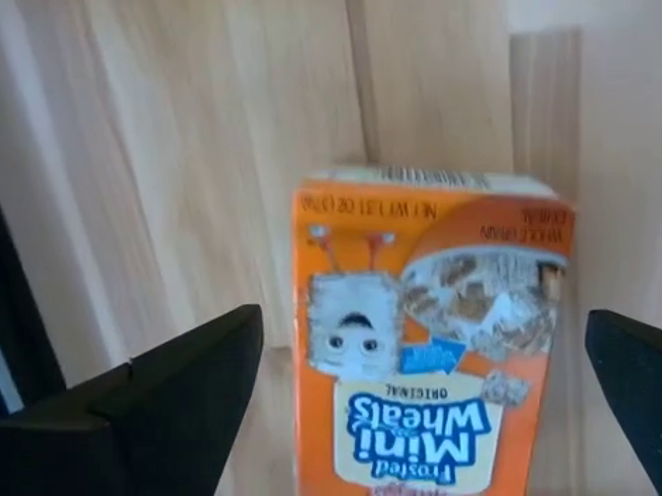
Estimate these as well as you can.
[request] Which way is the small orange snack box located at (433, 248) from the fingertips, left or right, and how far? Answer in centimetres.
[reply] Right by 0.2 cm
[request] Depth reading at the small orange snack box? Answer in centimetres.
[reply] 12.1 cm
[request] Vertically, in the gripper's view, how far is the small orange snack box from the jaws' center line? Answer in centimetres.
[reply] Up by 1.3 cm
